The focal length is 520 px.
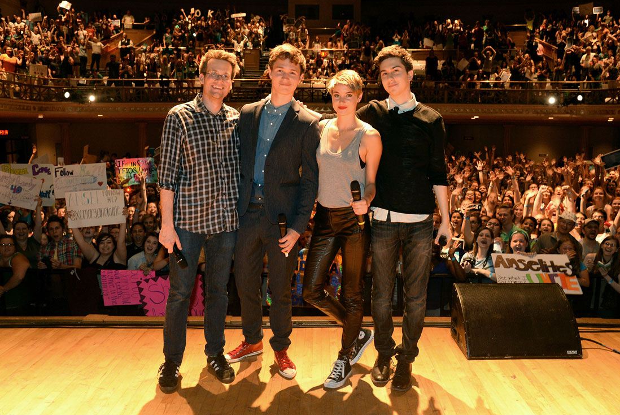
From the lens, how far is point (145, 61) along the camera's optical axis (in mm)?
16748

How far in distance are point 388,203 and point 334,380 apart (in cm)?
105

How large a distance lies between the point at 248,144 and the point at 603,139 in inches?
748

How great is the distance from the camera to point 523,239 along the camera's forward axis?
428cm

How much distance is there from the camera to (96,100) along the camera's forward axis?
15.8 m

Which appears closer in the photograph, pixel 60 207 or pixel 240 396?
pixel 240 396

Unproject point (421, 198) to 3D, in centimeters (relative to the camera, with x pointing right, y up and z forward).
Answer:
(61, 5, 287)

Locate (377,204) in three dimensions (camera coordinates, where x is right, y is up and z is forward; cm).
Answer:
(38, 1, 293)

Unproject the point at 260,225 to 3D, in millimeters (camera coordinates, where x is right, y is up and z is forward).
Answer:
(-278, -100, 2944)

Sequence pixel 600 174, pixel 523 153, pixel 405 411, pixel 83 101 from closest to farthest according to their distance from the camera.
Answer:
pixel 405 411, pixel 600 174, pixel 83 101, pixel 523 153

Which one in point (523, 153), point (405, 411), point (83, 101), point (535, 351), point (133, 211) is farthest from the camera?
point (523, 153)

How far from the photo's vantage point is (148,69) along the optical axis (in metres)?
16.5

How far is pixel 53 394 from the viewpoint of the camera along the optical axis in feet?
9.32

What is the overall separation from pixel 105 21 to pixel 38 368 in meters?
19.4

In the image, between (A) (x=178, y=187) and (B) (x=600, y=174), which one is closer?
(A) (x=178, y=187)

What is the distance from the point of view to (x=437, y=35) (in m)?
19.5

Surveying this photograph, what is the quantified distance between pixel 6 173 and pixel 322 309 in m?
4.06

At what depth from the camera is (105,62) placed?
1958cm

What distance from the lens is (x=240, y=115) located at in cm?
297

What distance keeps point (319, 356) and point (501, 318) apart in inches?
46.0

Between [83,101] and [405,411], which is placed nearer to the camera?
[405,411]

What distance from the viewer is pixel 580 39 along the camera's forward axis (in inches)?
698

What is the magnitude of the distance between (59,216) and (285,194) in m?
3.41
